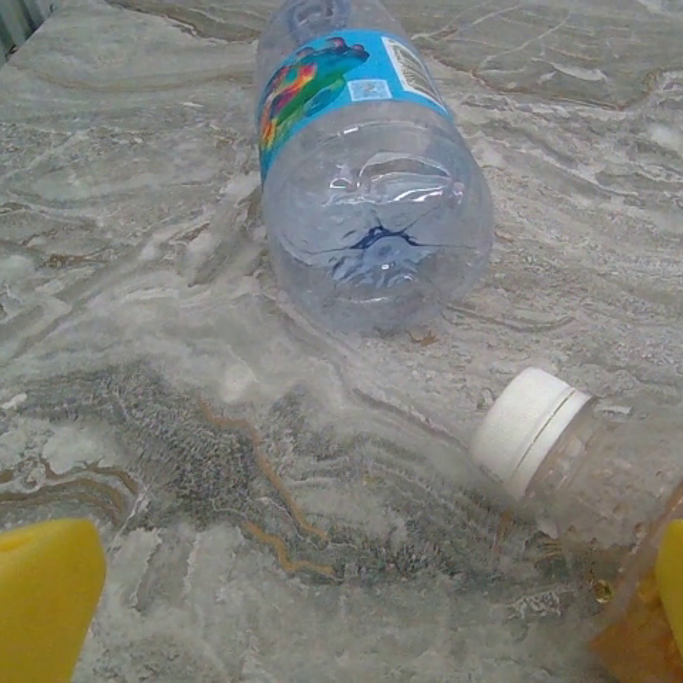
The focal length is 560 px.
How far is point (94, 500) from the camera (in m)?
0.161
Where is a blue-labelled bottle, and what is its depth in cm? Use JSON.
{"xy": [377, 205], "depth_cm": 16.3}
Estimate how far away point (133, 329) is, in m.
0.201
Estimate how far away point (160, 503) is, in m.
0.161
